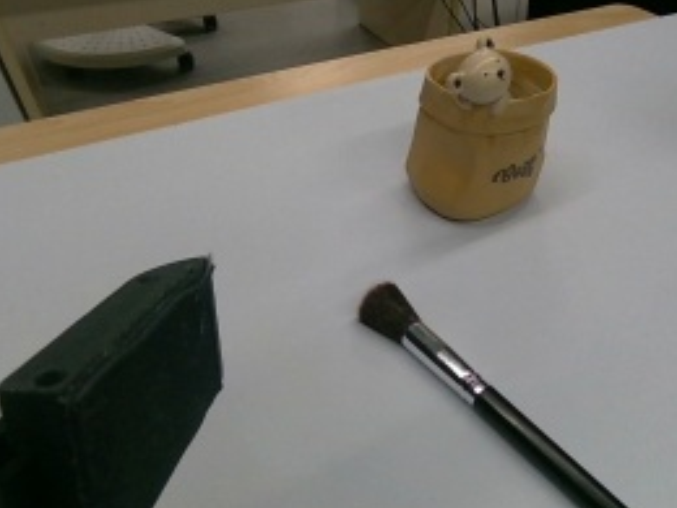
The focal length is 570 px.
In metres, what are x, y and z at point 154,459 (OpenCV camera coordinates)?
(-0.024, 0.027, 0.078)

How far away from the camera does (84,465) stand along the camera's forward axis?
6.4 cm

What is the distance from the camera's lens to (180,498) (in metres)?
0.22

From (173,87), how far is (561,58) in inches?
60.85

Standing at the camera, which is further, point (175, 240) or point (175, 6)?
point (175, 6)

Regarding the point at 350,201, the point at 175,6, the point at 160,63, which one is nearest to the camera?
the point at 350,201

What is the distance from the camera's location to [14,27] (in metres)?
1.29

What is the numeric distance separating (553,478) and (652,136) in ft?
1.00

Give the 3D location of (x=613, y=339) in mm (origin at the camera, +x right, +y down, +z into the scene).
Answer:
(135, 42, 264)

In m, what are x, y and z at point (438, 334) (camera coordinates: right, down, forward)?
(0.050, 0.039, 0.273)

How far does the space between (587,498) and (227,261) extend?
211mm

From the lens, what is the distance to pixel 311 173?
380 mm

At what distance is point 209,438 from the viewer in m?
0.24

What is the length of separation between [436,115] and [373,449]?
177 mm

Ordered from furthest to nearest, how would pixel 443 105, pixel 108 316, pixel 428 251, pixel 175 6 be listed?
1. pixel 175 6
2. pixel 428 251
3. pixel 443 105
4. pixel 108 316

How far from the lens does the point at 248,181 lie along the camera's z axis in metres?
0.38

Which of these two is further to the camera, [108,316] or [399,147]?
[399,147]

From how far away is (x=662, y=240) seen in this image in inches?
12.43

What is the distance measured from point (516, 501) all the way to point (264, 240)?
193 mm

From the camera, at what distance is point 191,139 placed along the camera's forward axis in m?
0.42

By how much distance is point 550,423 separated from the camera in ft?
0.77

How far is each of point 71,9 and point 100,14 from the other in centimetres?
5.7

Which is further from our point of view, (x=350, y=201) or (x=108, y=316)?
(x=350, y=201)
